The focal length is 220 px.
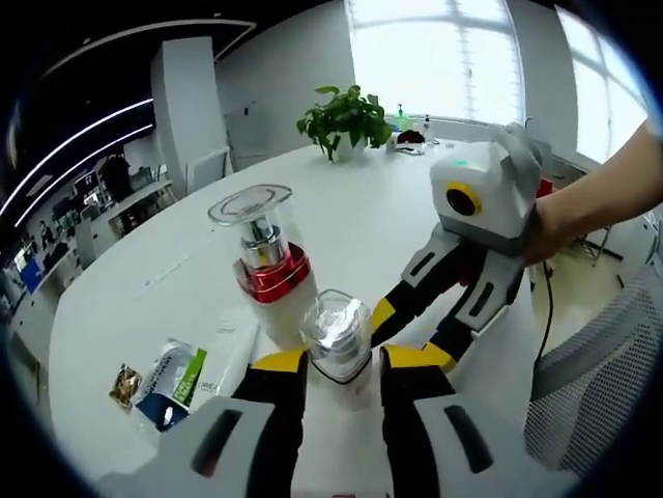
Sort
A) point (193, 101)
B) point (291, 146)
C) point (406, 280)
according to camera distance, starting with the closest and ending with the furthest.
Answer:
1. point (406, 280)
2. point (193, 101)
3. point (291, 146)

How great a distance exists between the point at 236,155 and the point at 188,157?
1.27 m

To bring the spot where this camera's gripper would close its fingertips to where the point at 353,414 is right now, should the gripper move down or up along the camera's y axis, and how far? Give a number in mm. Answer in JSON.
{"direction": "down", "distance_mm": 90}

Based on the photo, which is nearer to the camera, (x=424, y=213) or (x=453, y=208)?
(x=453, y=208)

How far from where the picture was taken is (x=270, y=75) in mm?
2178

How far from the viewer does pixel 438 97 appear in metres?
1.60

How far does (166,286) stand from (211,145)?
2.78m

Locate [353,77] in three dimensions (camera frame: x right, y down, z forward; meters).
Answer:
(0.185, -1.871, 1.859)

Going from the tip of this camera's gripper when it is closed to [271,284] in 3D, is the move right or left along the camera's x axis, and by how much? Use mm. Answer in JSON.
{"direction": "left", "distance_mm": 30}

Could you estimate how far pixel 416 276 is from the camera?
0.555 feet

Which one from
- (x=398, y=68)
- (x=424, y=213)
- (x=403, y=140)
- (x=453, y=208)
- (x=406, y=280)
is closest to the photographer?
(x=453, y=208)

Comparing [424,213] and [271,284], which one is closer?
[271,284]

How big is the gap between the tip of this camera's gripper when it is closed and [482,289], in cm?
10.5

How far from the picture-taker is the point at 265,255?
0.10 metres

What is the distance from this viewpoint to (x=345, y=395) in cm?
11.8

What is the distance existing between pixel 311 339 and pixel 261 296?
3.7 centimetres

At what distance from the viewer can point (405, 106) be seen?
6.000 ft

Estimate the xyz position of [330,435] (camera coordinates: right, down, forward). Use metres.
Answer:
(-0.005, 0.154, 0.132)

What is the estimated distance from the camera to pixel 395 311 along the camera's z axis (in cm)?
16.3

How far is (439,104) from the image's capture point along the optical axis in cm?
164.2

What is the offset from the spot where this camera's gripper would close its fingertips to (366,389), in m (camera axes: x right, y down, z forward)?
(0.024, 0.051, 0.009)

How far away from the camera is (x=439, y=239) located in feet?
0.57

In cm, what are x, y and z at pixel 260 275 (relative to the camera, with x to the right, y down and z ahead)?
(-3.9, 1.4, 10.7)

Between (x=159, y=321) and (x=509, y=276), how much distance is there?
424 mm

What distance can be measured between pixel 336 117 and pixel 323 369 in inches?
31.82

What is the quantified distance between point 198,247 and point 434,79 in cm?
235.1
